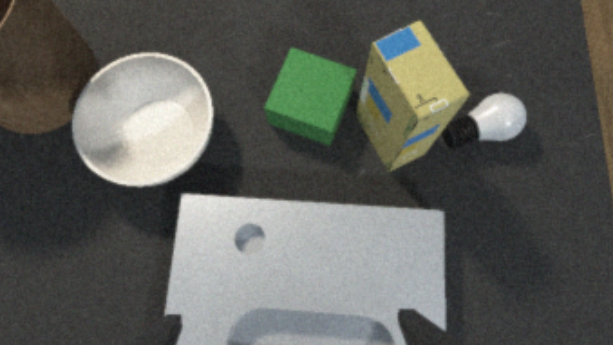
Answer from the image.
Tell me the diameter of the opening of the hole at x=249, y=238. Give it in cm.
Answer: 2 cm
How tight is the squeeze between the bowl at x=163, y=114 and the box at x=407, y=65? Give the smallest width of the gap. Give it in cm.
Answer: 9 cm
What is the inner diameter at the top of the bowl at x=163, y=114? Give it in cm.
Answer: 8 cm
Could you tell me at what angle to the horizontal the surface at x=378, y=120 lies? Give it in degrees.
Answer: 90°
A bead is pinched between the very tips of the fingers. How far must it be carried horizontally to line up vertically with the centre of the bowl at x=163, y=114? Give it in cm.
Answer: 15 cm
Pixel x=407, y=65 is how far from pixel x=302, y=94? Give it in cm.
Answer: 9 cm
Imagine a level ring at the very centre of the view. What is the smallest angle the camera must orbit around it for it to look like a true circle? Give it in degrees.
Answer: 15°
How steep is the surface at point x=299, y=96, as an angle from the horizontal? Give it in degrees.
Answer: 0°
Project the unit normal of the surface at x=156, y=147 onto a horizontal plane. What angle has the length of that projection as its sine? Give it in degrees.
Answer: 0°
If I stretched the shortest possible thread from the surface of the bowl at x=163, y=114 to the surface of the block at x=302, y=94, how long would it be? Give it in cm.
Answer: 3 cm
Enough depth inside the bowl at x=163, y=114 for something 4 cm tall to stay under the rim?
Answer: no
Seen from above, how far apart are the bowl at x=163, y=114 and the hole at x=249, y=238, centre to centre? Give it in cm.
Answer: 10 cm
